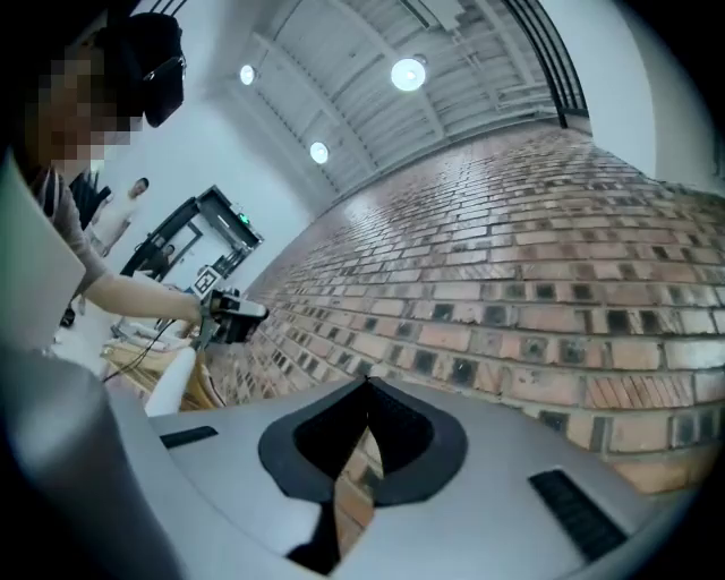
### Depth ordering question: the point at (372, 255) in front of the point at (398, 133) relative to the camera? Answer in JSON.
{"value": true}

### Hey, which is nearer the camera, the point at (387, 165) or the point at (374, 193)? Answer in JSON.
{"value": "point at (374, 193)"}

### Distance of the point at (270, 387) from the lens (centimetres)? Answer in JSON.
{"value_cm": 53.8}

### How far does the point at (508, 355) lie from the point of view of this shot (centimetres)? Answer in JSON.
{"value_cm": 23.0}

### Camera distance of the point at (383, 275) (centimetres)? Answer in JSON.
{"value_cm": 61.1}

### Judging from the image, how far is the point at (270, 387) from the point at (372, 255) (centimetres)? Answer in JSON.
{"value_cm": 69.5}

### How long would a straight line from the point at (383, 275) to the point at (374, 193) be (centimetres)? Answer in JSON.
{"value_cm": 204.3}

